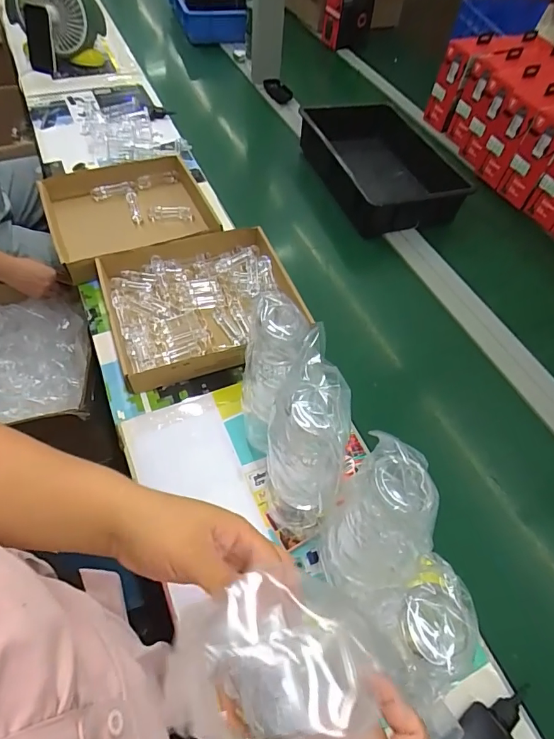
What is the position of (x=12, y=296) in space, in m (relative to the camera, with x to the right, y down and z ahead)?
(-0.601, -0.166, 1.000)

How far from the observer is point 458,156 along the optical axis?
1.218m

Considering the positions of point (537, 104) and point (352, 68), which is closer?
point (537, 104)

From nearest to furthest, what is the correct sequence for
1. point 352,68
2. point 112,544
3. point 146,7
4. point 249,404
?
1. point 112,544
2. point 249,404
3. point 352,68
4. point 146,7

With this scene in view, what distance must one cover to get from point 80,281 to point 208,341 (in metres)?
0.283

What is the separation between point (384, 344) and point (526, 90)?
678mm

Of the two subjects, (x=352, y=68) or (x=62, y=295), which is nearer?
(x=62, y=295)

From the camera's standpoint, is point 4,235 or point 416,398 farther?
point 4,235

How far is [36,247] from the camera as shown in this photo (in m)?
1.116

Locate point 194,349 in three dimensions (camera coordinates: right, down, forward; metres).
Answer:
(-0.137, -0.034, 0.735)

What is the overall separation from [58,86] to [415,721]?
1556mm

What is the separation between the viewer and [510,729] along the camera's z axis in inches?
18.86

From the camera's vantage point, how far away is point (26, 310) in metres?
0.988

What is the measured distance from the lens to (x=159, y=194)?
1022 millimetres

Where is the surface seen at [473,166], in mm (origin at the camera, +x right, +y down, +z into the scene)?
(523, -540, 1172)

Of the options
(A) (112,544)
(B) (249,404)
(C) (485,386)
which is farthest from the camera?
(C) (485,386)

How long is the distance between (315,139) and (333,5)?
2.844ft

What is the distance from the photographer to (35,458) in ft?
1.025

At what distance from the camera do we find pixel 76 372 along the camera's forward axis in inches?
41.03

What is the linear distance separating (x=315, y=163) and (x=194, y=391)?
28.67 inches

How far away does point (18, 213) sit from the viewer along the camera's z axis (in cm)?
124.1

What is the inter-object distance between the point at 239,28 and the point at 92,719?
5.767ft

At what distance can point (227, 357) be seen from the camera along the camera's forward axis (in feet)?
2.324
